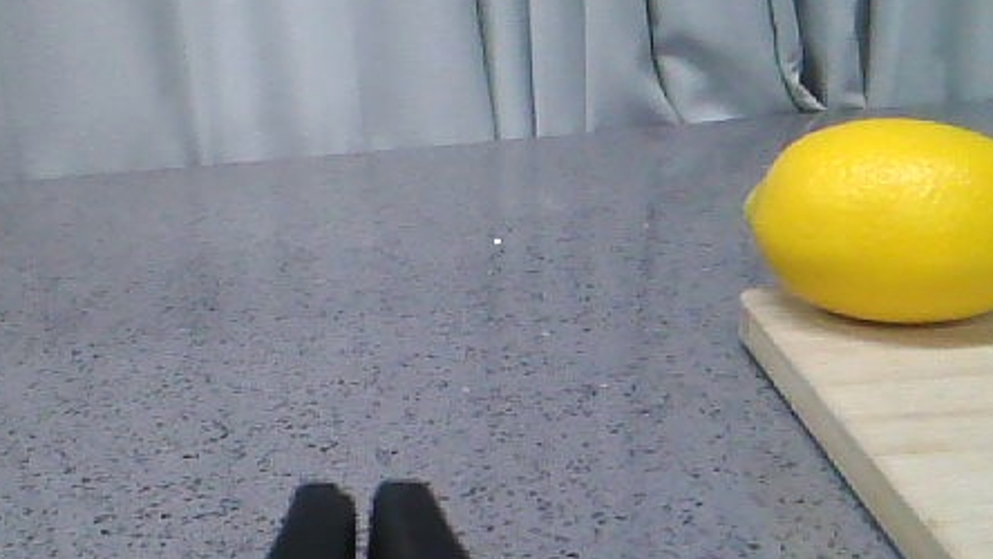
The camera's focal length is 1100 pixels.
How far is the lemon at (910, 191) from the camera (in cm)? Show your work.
True span ≈ 6.2 cm
Edge pixels: (910, 119), (910, 320)
Span in pixels = 320 − 119 = 201 px
Depth = focal length × true span ÷ span in pixels = 1100 × 6.2 ÷ 201 = 33.9 cm
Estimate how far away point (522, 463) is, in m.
0.331
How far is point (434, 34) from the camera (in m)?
0.698
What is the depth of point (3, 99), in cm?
71.3
